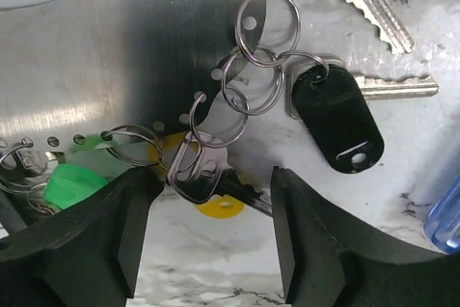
Picture-wise, does getting the perforated metal plate at column 118, row 53 to the black tag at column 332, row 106 require moving it down or up?
=> down
From the camera's view, does the black tag sit to the right or to the left of the perforated metal plate at column 118, row 53?
=> right
fingertips past the perforated metal plate at column 118, row 53 after moving the gripper 40 mm forward? Reply YES or NO.
=> YES
